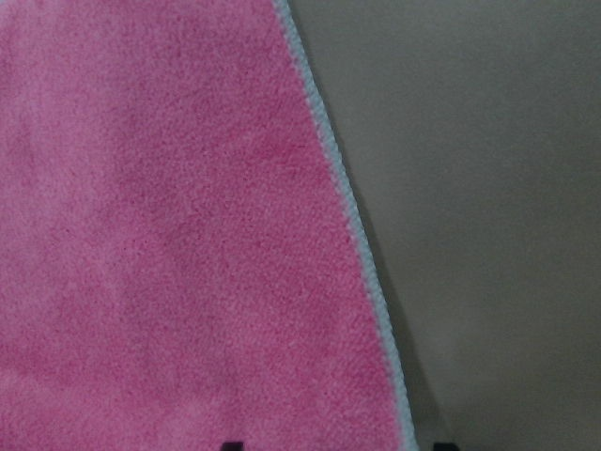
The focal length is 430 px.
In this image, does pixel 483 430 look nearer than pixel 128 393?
Yes

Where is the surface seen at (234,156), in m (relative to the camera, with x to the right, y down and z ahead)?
(-0.026, -0.026, 0.169)

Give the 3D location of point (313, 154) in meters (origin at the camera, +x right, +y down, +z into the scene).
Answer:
(0.005, -0.025, 0.158)

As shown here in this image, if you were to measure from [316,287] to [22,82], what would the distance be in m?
0.174

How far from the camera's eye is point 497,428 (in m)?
0.145

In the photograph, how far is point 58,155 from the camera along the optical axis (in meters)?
0.202

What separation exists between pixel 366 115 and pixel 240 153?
5.0 cm

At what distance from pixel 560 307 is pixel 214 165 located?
13.1cm

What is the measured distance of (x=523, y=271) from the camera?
0.139 m

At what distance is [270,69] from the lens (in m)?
0.162

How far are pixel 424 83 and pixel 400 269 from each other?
0.210ft

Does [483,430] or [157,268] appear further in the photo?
[157,268]

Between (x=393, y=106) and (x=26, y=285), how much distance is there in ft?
0.636

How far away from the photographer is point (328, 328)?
6.30 inches

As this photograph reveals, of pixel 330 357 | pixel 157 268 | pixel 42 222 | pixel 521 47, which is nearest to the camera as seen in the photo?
pixel 521 47

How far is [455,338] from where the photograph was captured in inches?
5.81

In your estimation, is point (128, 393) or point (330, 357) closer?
point (330, 357)

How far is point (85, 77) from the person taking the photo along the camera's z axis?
193mm

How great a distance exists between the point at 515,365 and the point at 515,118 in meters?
0.080

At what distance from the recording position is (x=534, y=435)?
14.1 centimetres

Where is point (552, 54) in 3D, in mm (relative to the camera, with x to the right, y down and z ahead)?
(77, -52, 132)

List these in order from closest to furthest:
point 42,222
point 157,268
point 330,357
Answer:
point 330,357 → point 157,268 → point 42,222

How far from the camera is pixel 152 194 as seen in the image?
0.184m
